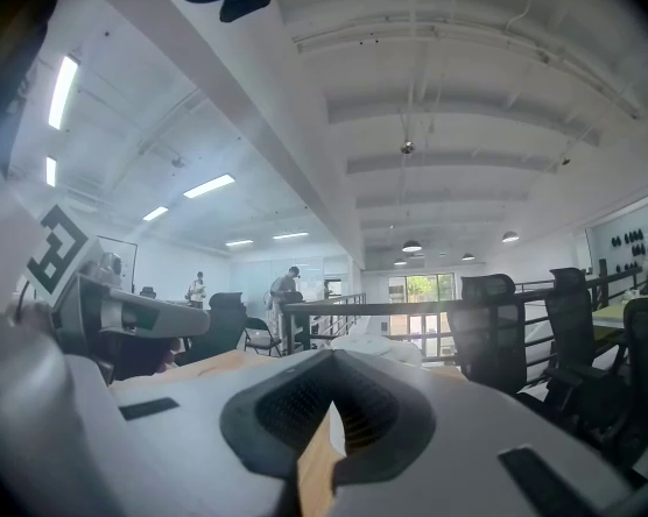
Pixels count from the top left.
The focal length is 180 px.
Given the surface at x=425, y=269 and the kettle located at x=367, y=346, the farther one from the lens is the surface at x=425, y=269.
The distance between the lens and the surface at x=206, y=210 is 4.8 m.
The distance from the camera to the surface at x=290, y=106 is 1.2 m.
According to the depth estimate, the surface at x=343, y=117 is 2.1 m from the camera.
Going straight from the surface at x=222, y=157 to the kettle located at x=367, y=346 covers 4.0 m.
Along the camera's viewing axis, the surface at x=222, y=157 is 3.0 m out.
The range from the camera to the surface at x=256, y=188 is 4.0 m.
